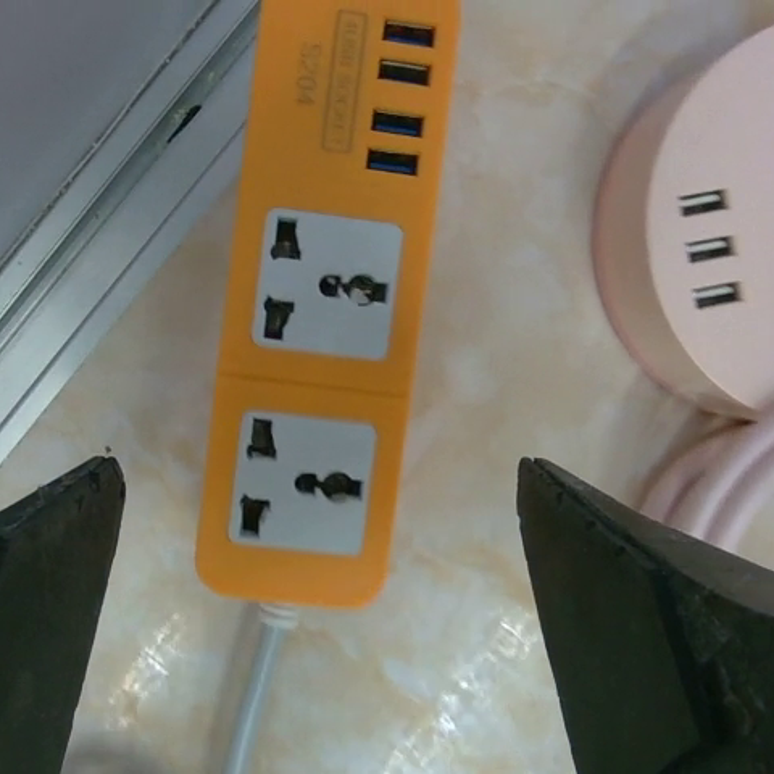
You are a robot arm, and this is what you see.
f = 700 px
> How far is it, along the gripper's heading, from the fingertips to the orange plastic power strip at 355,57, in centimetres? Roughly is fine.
About 8 cm.
